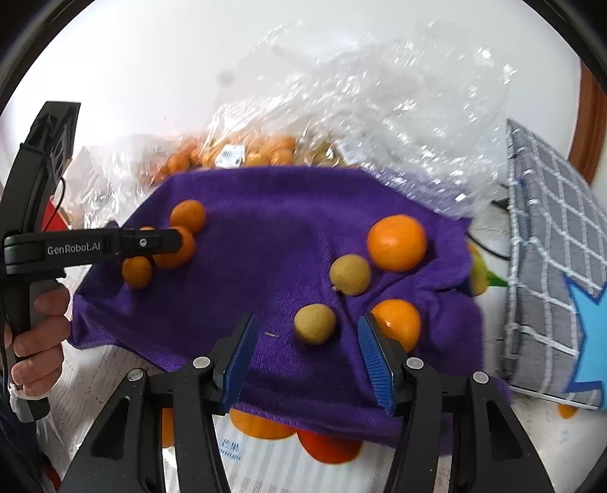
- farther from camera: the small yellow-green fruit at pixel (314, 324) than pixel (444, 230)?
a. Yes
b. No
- b
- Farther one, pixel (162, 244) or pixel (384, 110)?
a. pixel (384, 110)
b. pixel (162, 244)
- a
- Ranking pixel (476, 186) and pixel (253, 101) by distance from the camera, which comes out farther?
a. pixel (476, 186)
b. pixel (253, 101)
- b
